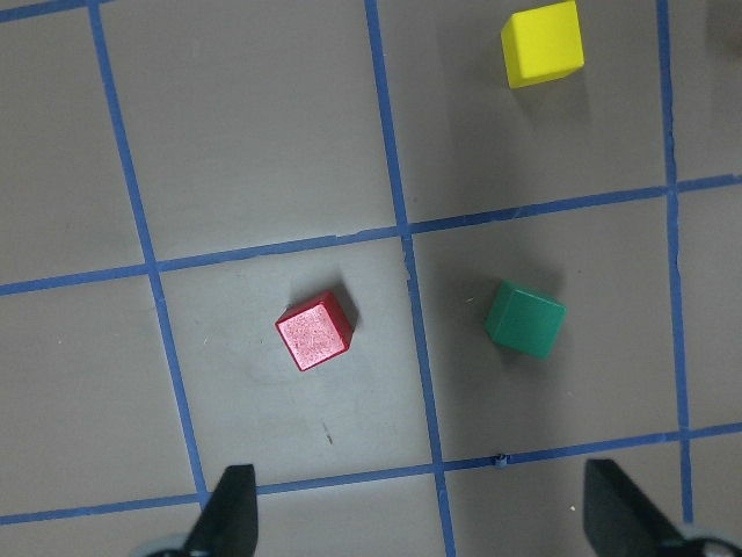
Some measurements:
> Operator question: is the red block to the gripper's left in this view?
Yes.
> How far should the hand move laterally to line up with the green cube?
Right: 11.7 centimetres.
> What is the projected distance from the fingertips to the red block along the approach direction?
30.2 centimetres.
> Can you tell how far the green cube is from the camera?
46.2 centimetres.
